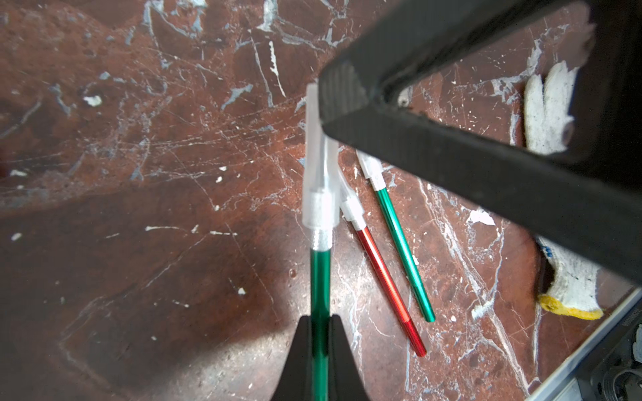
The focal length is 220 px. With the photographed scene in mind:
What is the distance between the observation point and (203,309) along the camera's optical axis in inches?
4.66

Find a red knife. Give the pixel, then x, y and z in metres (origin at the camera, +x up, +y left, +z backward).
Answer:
(386, 285), at (-0.052, -0.043, -0.146)

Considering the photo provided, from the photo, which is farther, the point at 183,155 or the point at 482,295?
the point at 482,295

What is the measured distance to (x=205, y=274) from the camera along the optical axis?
0.12 metres

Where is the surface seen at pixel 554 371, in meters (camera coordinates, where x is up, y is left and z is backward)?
(-0.145, -0.212, -0.202)

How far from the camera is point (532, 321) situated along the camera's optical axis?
0.20m

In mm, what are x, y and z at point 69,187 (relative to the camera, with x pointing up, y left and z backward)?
(5, 115, -103)

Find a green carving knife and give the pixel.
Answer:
(320, 277)

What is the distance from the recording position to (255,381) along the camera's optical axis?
125 millimetres

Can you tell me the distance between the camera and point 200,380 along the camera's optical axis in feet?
0.38

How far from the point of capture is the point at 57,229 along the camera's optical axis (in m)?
0.10

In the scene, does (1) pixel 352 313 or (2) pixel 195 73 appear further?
(1) pixel 352 313

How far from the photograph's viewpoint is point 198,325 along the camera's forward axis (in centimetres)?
11.7

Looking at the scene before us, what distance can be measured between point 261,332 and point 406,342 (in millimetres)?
100

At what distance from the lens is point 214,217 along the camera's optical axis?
122 mm

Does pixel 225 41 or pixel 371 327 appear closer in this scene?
pixel 225 41

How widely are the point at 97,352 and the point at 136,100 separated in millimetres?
114

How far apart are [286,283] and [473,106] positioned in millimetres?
197

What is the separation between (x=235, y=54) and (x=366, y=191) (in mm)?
111
